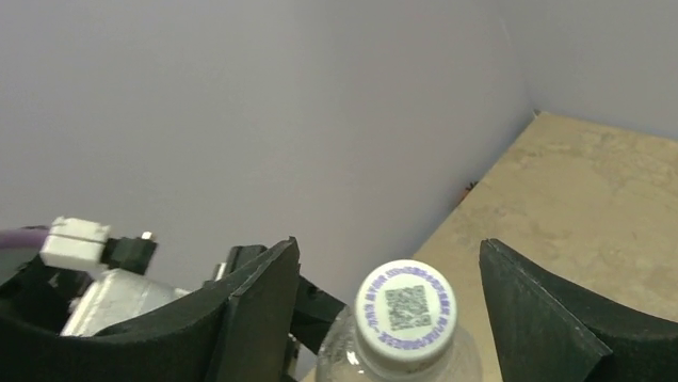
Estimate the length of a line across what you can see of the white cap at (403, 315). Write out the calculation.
True span ≈ 2.7 cm
Opposite edges: (355, 315), (456, 315)
Apparent span = 456 − 355 = 101 px
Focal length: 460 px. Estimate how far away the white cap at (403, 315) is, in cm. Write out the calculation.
Depth = focal length × true span / apparent span = 460 × 2.7 / 101 = 12.3 cm
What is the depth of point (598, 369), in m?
0.061
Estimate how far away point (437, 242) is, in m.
0.783
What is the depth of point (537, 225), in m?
0.718
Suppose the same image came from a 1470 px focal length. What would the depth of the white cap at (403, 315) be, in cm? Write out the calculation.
Depth = focal length × true span / apparent span = 1470 × 2.7 / 101 = 39.3 cm
